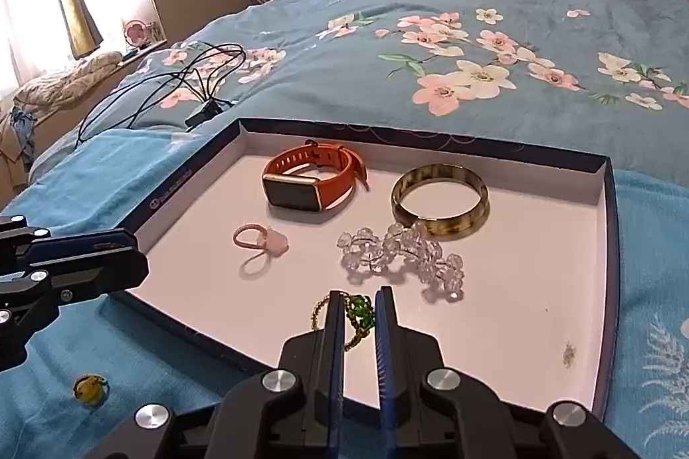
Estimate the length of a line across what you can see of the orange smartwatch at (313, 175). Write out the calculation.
True span ≈ 7.0 cm
Edge pixels: (267, 197), (359, 155)
Apparent span = √((359 − 267)² + (197 − 155)²) = 101 px
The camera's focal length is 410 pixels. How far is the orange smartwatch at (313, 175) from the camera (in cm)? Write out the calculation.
Depth = focal length × true span ÷ apparent span = 410 × 7.0 ÷ 101 = 28.4 cm
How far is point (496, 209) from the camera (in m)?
0.24
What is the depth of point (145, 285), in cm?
24.5
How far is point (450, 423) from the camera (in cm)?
7.1
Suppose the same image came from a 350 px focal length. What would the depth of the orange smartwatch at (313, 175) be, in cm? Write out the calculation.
Depth = focal length × true span ÷ apparent span = 350 × 7.0 ÷ 101 = 24.3 cm
